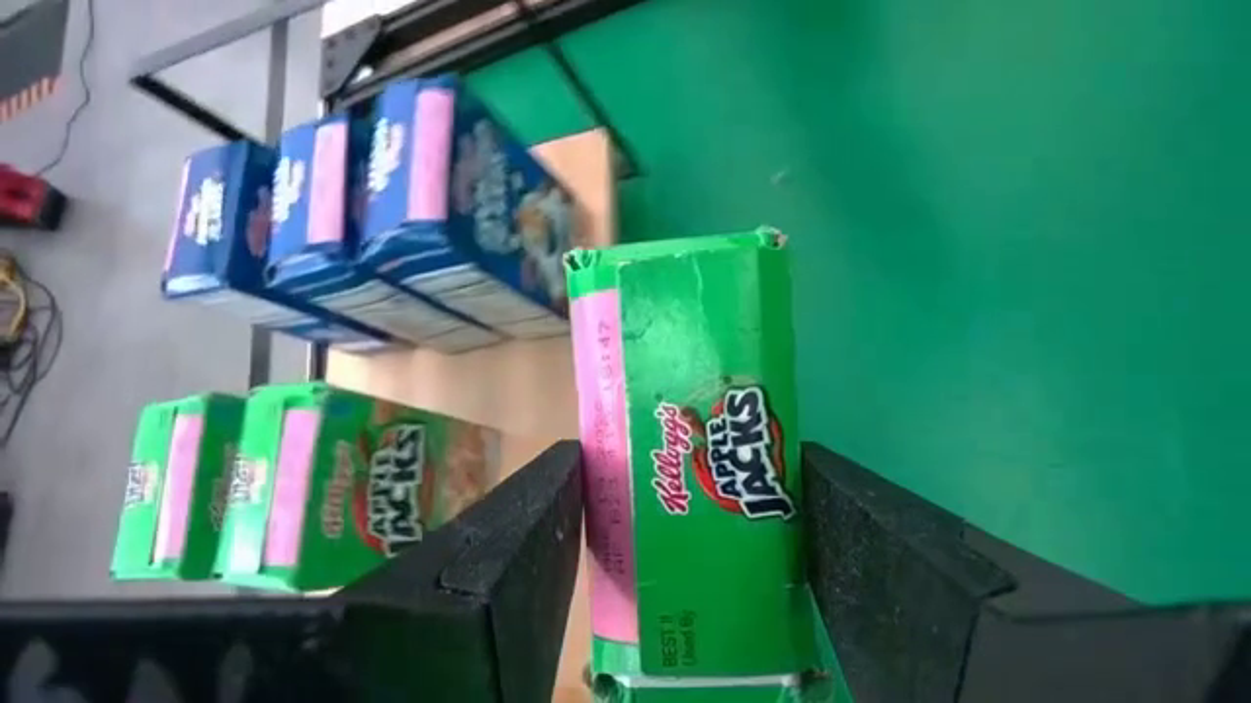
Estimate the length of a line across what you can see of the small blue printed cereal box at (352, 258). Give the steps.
Physical span ≈ 10.4 cm
Endpoints: (281, 140), (401, 339)
Span in pixels = √((401 − 281)² + (339 − 140)²) = 232 px
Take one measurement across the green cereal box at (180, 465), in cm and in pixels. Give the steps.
Physical span ≈ 7.0 cm
Endpoints: (159, 576), (194, 396)
Span in pixels = √((194 − 159)² + (576 − 396)²) = 183 px
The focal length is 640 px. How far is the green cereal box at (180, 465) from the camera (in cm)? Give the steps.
Depth = focal length × physical span / span in pixels = 640 × 7.0 / 183 = 24.5 cm
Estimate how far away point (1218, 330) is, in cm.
27.2
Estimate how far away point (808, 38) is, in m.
0.376
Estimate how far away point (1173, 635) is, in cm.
3.9
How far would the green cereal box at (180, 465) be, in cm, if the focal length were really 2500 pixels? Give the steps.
Depth = focal length × physical span / span in pixels = 2500 × 7.0 / 183 = 95.6 cm
